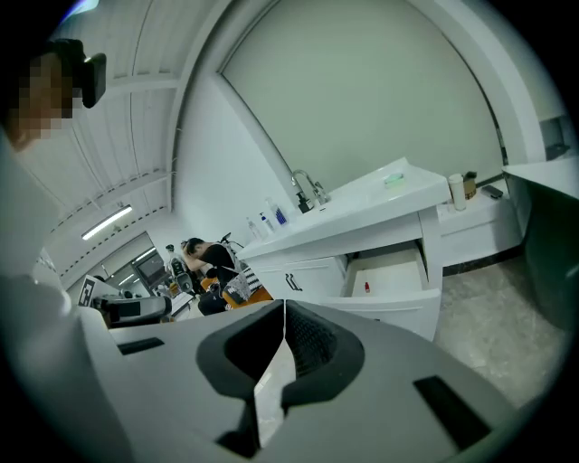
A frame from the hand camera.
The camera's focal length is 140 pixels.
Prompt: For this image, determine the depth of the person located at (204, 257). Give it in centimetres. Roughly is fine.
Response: 124 cm

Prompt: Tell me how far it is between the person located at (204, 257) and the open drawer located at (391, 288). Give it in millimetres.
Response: 1467 mm

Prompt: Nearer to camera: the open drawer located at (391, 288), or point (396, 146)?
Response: The open drawer located at (391, 288)

